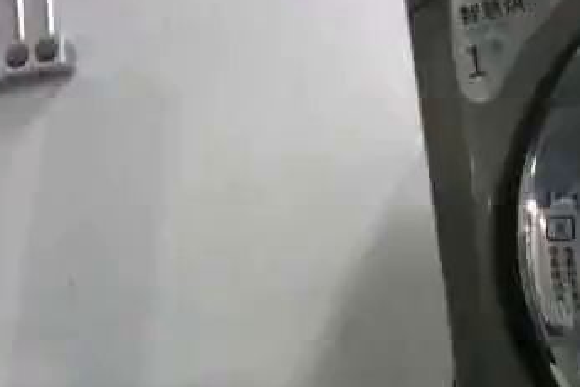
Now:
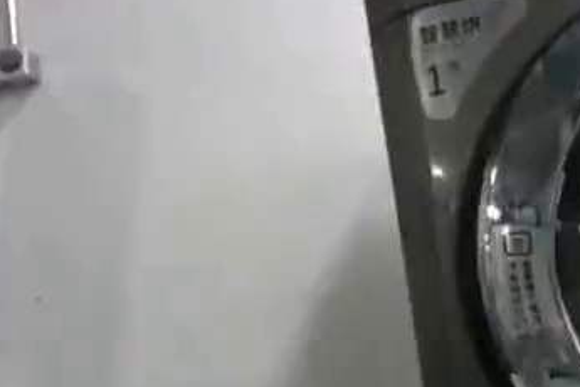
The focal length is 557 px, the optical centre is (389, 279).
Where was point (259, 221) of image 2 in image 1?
[288, 211]
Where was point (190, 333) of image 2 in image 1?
[217, 322]
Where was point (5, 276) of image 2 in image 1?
[39, 262]
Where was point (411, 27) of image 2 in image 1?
[451, 7]
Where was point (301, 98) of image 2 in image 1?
[332, 88]
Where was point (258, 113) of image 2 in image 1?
[288, 103]
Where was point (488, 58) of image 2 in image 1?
[531, 38]
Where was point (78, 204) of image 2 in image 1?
[110, 191]
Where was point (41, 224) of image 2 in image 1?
[74, 211]
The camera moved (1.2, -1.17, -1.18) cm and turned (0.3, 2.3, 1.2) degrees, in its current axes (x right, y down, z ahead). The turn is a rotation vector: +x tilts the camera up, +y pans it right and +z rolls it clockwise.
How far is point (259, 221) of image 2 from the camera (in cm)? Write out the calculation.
Same point in image 1: (288, 211)
Lens distortion: small
Without the rotation = (288, 211) rotated by (-0.3, -2.3, -1.2) degrees = (263, 216)
Shift in y = 216 - 221 = -5 px, too small to triangulate
Depth ~ 134.7 cm
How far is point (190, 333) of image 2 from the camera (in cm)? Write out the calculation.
Same point in image 1: (217, 322)
Lens distortion: small
Without the rotation = (217, 322) rotated by (-0.3, -2.3, -1.2) degrees = (193, 329)
Shift in y = 329 - 333 = -4 px, too small to triangulate
Depth ~ 134.9 cm
